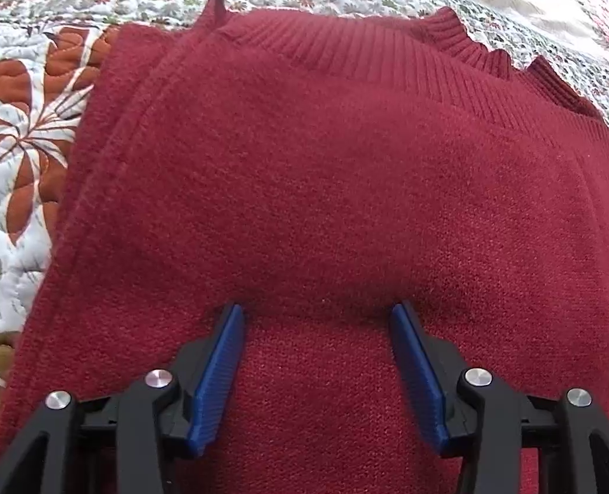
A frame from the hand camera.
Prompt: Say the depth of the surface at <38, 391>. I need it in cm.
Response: 8.4 cm or so.

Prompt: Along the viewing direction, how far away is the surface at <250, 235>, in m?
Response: About 0.119 m.

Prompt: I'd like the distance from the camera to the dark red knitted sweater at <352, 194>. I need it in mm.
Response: Roughly 131 mm.

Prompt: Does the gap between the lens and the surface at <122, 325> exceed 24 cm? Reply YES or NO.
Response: NO

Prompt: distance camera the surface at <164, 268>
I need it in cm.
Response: About 11.0 cm.

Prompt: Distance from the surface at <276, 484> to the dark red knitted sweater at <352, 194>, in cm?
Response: Straight line: 10.3 cm.

